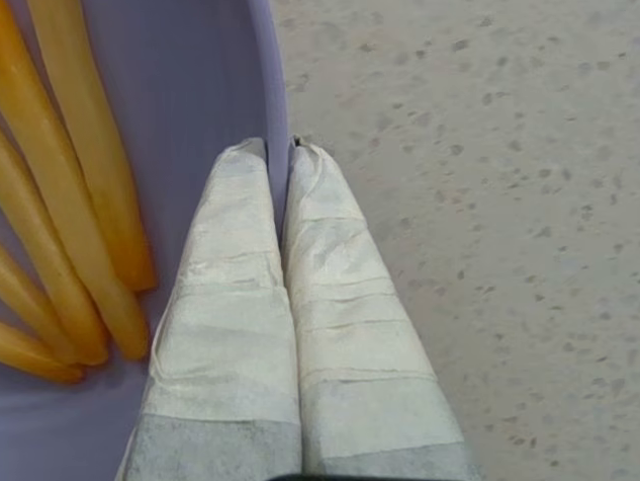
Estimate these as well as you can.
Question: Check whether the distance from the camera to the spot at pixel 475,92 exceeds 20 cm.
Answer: No

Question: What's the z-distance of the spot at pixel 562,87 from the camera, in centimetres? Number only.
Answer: 17

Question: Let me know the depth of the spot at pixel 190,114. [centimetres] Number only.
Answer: 16

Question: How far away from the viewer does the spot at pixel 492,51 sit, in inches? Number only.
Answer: 7

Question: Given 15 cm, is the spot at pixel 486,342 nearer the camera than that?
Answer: No

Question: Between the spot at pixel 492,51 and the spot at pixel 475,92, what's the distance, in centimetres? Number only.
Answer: 1

